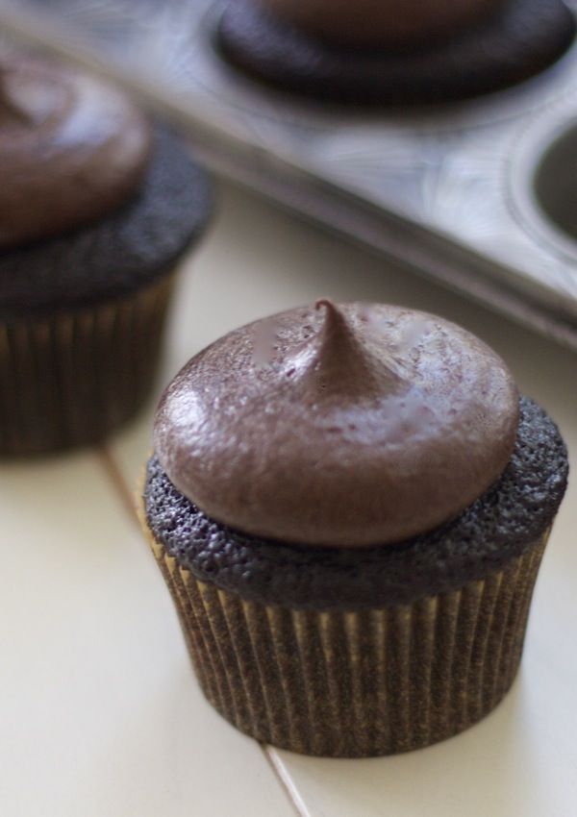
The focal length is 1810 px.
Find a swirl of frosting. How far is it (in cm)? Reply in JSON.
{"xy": [338, 424], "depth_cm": 28.8}
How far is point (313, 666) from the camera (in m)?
0.30
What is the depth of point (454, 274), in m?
0.39
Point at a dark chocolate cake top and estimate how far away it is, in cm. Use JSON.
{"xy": [375, 564], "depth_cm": 28.6}
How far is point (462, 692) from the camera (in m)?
0.31
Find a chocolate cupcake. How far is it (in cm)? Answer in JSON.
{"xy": [350, 524], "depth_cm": 28.2}
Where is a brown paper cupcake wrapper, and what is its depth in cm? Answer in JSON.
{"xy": [356, 662], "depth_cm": 29.9}
